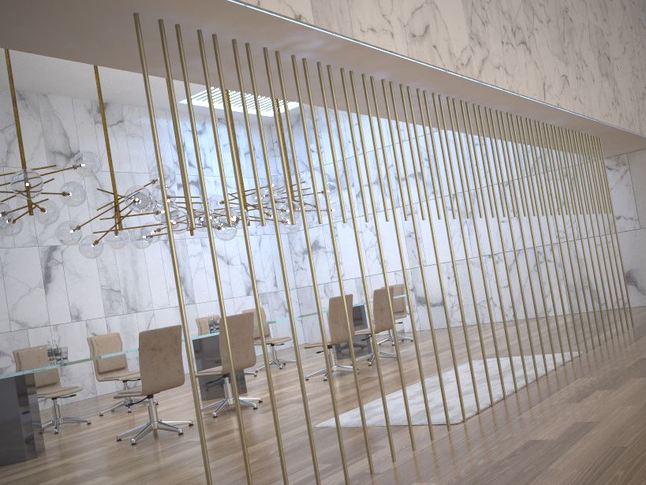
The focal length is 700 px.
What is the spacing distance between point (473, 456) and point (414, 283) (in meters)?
9.90

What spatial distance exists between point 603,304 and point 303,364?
16.9 ft

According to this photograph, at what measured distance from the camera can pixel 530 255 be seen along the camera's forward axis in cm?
1236

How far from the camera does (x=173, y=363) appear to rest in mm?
6591

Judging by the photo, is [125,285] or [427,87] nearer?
[427,87]

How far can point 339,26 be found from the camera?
400 cm

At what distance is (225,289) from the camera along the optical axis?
45.9 ft

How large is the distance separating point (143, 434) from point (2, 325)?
198 inches

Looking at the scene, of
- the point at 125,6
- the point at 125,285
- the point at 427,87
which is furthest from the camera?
the point at 125,285

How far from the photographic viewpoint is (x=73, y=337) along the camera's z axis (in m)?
11.2

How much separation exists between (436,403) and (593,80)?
14.9 ft

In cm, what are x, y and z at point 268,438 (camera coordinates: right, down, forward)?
(-43, 156, 554)

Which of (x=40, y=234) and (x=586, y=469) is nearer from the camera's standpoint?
(x=586, y=469)

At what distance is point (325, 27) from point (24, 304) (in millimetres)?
8446

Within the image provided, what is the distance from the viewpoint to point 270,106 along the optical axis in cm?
1486

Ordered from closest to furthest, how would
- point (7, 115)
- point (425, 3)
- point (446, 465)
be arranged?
point (446, 465), point (425, 3), point (7, 115)

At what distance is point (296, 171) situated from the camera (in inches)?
154

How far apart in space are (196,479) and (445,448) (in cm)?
164

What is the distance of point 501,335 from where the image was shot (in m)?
10.4

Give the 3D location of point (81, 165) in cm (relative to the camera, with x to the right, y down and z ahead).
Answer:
(-255, -81, 747)

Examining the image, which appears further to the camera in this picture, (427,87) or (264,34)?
(427,87)

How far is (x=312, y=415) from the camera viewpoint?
6.21 m

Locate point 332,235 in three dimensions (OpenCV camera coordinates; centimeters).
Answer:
(6, -4, 407)
